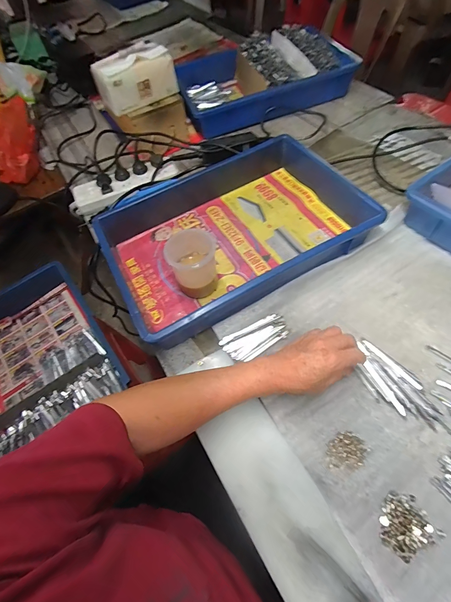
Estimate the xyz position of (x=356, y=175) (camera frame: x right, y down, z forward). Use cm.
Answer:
(27.2, -26.0, 62.6)

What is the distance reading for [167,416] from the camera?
32.1cm

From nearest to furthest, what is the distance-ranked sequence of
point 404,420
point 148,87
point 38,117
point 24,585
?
point 24,585
point 404,420
point 148,87
point 38,117

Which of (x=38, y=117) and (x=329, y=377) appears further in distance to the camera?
(x=38, y=117)

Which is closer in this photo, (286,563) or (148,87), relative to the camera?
(286,563)

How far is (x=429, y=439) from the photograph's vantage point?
0.38m

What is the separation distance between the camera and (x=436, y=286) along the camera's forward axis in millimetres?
475

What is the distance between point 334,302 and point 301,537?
1.029 ft

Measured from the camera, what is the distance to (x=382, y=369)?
0.41 metres

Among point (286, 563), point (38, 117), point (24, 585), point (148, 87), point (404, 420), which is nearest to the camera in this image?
point (24, 585)

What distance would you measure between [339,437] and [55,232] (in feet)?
4.47

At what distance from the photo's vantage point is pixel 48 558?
0.588 ft

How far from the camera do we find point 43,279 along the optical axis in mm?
703

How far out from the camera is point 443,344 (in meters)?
0.44

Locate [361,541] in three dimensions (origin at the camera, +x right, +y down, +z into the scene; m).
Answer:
(0.147, 0.259, 0.325)

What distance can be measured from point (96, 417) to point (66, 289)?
55.1 cm

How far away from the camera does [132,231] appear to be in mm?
584

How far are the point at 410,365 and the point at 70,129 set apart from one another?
97.3 centimetres

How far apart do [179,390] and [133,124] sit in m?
0.60

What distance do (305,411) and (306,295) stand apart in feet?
0.61

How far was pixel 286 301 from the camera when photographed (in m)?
0.50

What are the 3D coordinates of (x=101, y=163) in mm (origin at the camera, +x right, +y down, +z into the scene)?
(-281, -314, 686)

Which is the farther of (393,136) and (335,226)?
(393,136)
